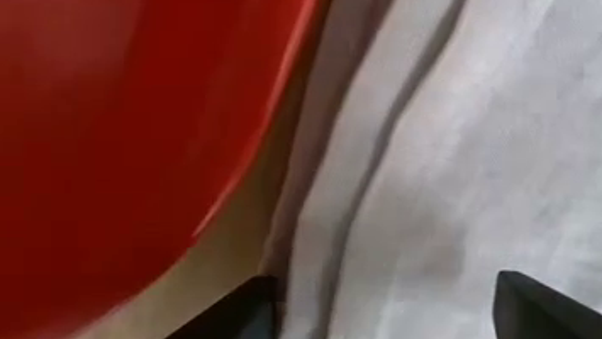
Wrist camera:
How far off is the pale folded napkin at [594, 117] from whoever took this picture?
11.0 centimeters
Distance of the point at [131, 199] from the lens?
9.1 centimeters
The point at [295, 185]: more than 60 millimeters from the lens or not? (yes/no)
Yes
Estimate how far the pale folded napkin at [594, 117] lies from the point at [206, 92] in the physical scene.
7.8 centimeters
